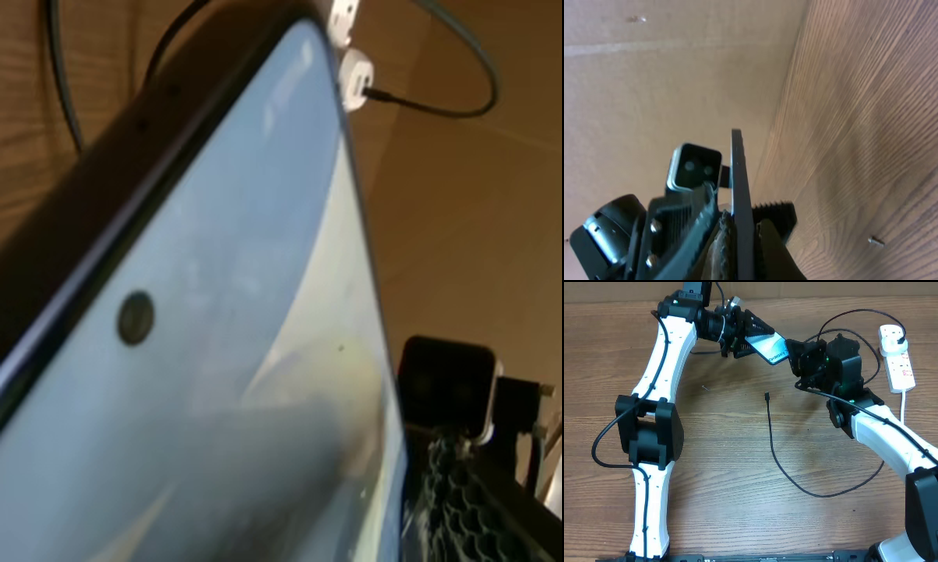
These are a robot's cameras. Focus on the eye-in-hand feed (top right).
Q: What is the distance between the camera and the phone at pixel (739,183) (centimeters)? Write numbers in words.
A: Eleven centimetres.
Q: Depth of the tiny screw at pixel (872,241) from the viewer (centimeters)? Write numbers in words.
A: Thirty-two centimetres.
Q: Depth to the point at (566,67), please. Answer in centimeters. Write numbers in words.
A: Thirty-four centimetres.
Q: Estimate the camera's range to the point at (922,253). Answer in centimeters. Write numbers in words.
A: Twenty-five centimetres.
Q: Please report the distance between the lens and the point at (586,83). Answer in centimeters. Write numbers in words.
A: Thirty-seven centimetres.
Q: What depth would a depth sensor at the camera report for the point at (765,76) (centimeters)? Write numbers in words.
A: Forty-five centimetres.
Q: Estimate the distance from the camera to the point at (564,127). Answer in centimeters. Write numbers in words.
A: Forty-two centimetres.
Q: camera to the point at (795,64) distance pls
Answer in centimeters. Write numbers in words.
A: Forty-two centimetres.
